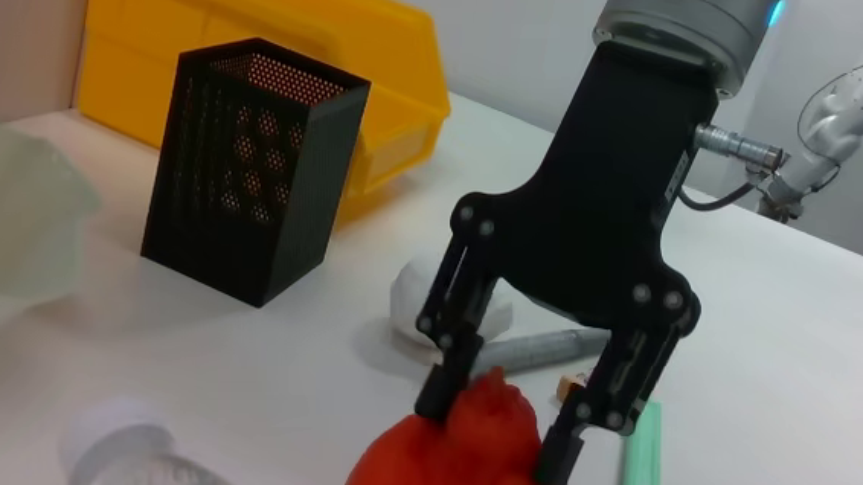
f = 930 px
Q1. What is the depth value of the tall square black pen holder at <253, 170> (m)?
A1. 0.449 metres.

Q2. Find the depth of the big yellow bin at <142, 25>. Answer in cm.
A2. 58.4 centimetres.

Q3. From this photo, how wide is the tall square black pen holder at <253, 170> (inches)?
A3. 3.8 inches.

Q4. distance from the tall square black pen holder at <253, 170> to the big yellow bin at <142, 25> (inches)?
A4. 7.4 inches.

